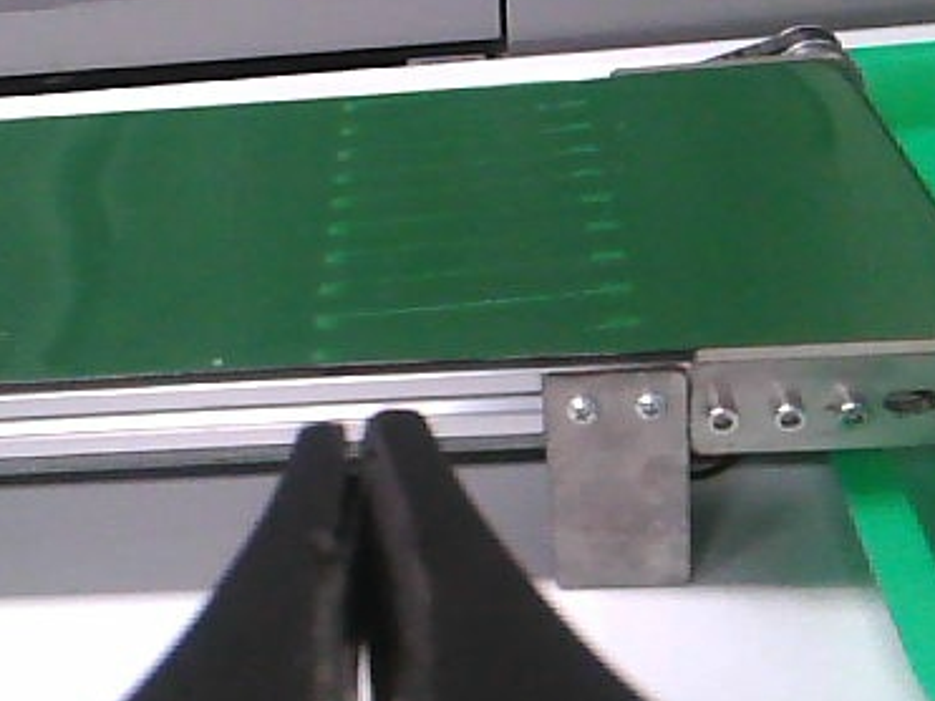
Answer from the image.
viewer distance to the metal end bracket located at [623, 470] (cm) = 30.2
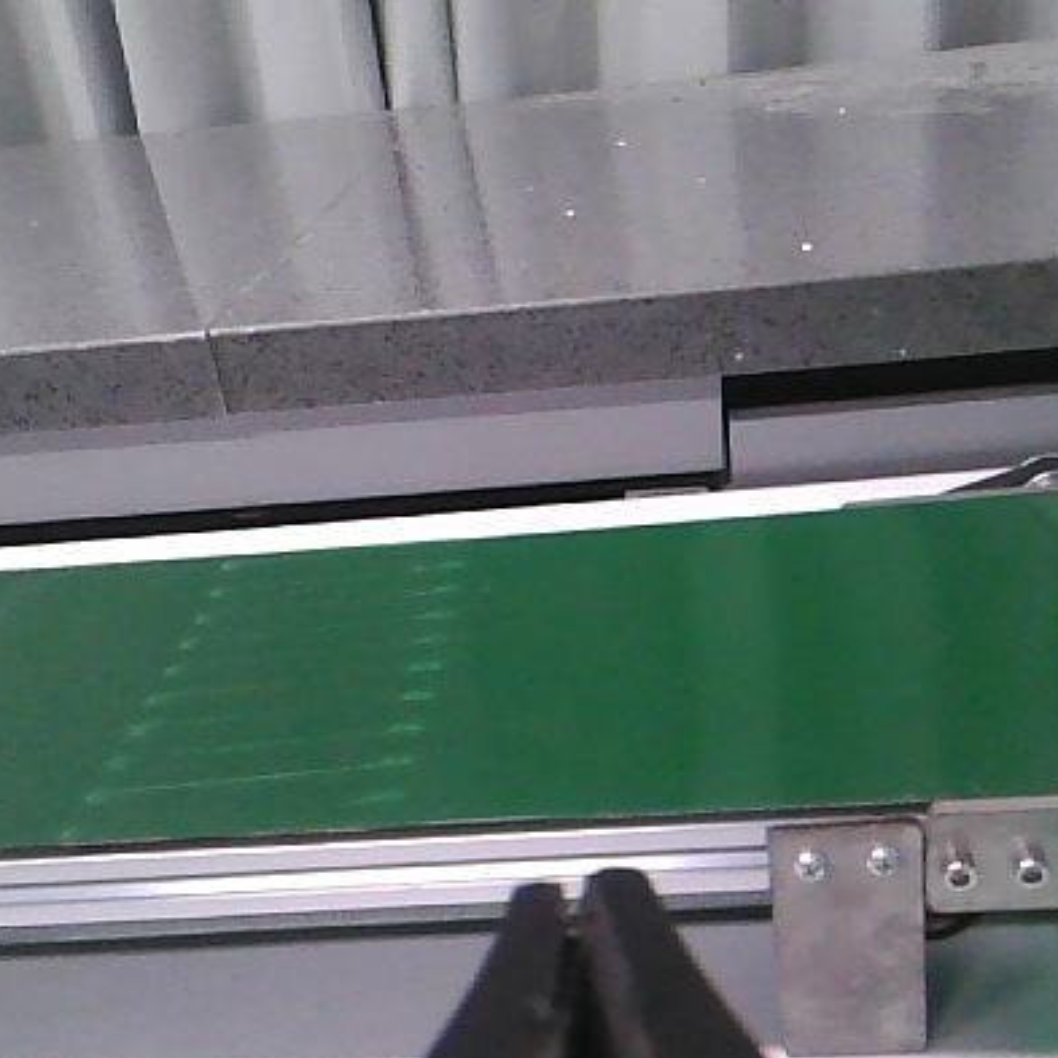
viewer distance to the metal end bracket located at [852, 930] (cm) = 30.3
